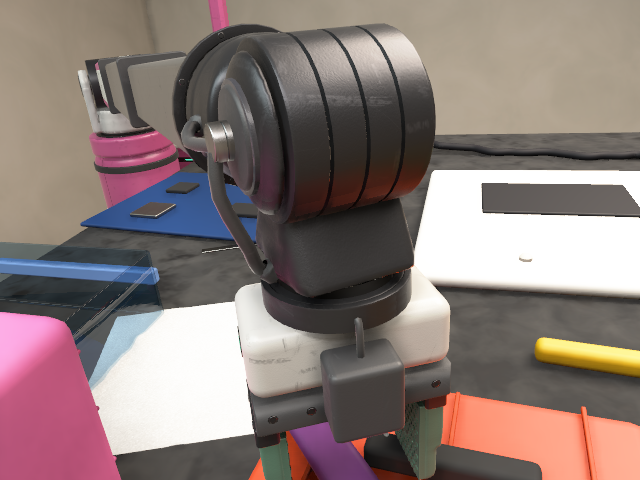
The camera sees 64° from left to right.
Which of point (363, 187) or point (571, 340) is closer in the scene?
point (363, 187)

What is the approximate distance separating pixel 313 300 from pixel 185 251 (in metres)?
0.615

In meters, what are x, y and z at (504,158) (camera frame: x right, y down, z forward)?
(0.391, -0.173, 1.092)

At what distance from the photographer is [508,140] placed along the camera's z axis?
1.214 metres

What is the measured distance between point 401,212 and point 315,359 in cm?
7.4

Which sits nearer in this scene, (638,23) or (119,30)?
(638,23)

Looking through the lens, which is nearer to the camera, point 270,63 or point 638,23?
point 270,63

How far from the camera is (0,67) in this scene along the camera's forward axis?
216.5cm

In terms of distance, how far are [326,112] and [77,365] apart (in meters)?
0.254

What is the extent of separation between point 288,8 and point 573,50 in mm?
1534

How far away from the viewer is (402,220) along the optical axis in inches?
8.68

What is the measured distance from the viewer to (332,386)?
0.205m

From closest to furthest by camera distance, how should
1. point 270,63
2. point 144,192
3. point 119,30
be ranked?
1. point 270,63
2. point 144,192
3. point 119,30

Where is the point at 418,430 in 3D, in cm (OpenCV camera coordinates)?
(5.1, 9.9, 26.7)

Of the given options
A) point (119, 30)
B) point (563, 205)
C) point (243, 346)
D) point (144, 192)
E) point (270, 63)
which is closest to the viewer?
point (270, 63)

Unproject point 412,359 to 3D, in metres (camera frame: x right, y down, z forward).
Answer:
(0.042, 0.055, 0.235)

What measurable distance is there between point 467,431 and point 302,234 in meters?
0.207

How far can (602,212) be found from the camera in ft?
2.426

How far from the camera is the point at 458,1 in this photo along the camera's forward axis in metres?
2.666

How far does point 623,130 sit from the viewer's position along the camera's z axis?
8.933ft

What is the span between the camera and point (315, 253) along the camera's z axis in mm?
205

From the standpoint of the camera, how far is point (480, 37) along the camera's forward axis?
271.0cm

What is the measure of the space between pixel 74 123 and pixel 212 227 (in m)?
2.113
